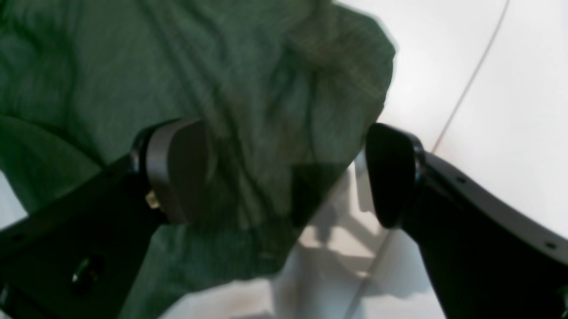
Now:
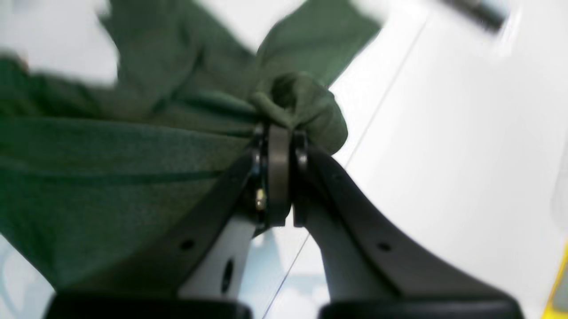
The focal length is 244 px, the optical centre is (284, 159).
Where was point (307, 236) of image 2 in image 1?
[449, 119]
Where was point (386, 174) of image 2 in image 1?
out of view
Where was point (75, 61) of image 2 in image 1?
out of view
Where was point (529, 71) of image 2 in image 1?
out of view
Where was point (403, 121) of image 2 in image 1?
out of view
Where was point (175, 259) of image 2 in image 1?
on the gripper
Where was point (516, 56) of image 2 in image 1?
out of view
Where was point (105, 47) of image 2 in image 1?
out of view
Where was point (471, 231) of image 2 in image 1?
out of view
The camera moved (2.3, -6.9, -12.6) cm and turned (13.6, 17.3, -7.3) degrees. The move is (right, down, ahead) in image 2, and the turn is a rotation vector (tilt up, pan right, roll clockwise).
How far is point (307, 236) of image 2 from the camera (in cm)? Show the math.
In image 1: (449, 119)
Lens distortion: small
With the camera's turn undone = (449, 119) rotated by (-13.6, -17.3, 7.3) degrees = (357, 193)
Disparity in x = 357 - 307 = 50 px
Pixels from centre = 357 - 284 = 73 px
Depth = (focal length * move right - pixels from centre * move ahead) / disparity = (244 * 2.3 - 73 * (-12.6)) / 50 = (561.2 - (-919.8)) / 50 = 1481 / 50 = 29.6 cm
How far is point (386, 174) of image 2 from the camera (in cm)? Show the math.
In image 1: out of view, so can't triangulate
Depth ~ 31.1 cm
